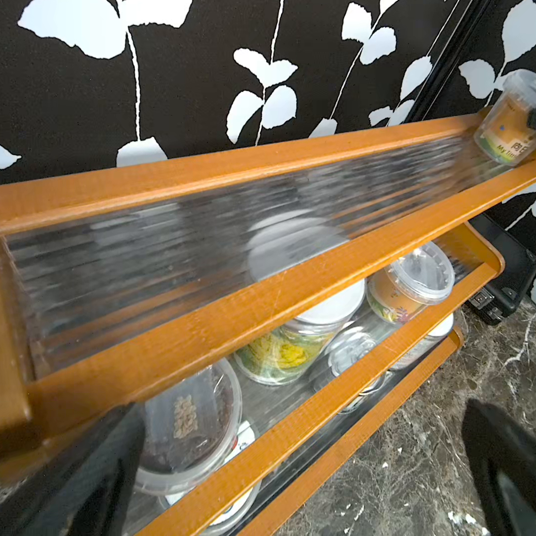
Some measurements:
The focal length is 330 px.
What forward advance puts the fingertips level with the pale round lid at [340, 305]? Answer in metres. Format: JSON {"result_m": 0.104}
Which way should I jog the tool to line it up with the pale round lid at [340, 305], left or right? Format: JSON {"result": "right"}
